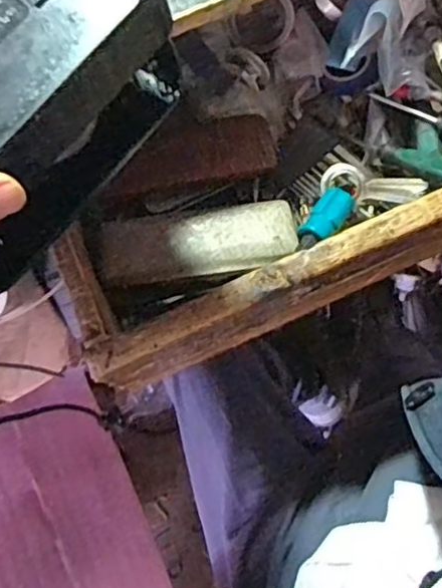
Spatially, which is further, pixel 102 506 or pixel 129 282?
pixel 102 506

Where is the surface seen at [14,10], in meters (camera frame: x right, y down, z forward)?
(-0.084, -0.116, 0.266)

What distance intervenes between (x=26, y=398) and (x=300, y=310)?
26.59 inches

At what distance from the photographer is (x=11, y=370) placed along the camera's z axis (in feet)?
3.18

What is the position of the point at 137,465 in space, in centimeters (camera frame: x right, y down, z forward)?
(-13.0, 26.7, 107.8)

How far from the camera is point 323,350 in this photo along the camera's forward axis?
1.10 metres

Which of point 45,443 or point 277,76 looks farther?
point 45,443

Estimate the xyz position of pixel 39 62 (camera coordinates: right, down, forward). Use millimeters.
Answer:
(-72, -92, 260)

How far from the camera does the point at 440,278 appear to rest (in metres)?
1.09

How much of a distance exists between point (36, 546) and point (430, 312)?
0.69 meters

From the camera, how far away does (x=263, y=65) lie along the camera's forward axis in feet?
1.80

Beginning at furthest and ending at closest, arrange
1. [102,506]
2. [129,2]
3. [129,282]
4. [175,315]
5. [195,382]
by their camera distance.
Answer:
1. [102,506]
2. [195,382]
3. [129,282]
4. [175,315]
5. [129,2]

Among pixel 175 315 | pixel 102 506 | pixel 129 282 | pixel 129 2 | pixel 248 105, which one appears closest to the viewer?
pixel 129 2

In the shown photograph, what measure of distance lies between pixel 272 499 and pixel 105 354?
25.9cm

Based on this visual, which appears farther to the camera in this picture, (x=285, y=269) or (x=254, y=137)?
(x=254, y=137)

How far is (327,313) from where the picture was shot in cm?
115.0

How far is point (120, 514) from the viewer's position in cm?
103.0

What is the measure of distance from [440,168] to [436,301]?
2.109ft

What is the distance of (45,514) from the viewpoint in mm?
1000

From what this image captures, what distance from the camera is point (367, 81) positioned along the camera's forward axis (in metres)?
0.55

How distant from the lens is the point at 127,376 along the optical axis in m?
0.46

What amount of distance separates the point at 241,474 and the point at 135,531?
476 millimetres

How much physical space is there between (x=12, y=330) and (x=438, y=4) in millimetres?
754
